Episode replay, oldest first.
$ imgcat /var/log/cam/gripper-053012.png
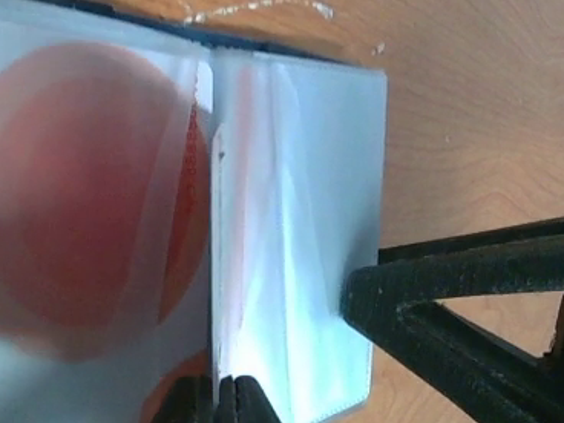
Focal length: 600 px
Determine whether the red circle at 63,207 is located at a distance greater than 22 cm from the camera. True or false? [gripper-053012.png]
false

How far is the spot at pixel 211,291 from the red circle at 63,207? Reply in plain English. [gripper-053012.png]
The estimated distance from the red circle at 63,207 to the spot at pixel 211,291 is 3.9 cm.

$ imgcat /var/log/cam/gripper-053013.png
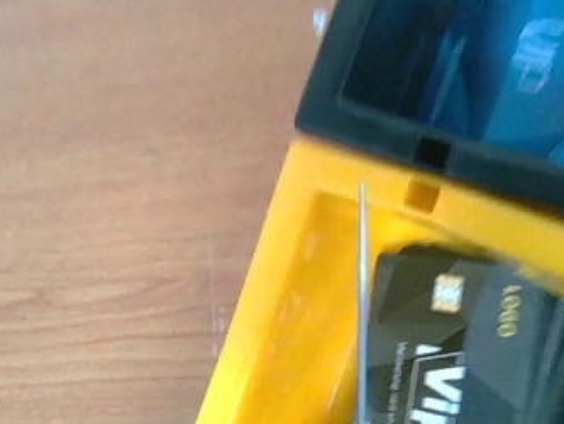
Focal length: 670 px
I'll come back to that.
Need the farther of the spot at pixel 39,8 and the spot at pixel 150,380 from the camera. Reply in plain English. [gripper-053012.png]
Ranking the spot at pixel 39,8 and the spot at pixel 150,380 by depth, the farther comes out as the spot at pixel 150,380.

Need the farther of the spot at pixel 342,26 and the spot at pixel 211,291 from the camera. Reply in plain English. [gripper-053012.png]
Between the spot at pixel 342,26 and the spot at pixel 211,291, the one lying at greater depth is the spot at pixel 342,26.

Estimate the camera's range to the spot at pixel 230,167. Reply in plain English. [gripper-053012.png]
The camera sees the spot at pixel 230,167 at a depth of 13.0 cm.

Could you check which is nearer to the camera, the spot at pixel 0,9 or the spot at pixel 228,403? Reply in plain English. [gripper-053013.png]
The spot at pixel 0,9 and the spot at pixel 228,403 differ in depth, and the closer of them is the spot at pixel 228,403.

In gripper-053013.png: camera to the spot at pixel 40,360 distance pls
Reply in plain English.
The image puts the spot at pixel 40,360 at a depth of 28.3 cm.

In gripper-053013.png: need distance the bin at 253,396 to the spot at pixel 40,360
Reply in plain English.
Between the bin at 253,396 and the spot at pixel 40,360, the distance is 15.1 cm.

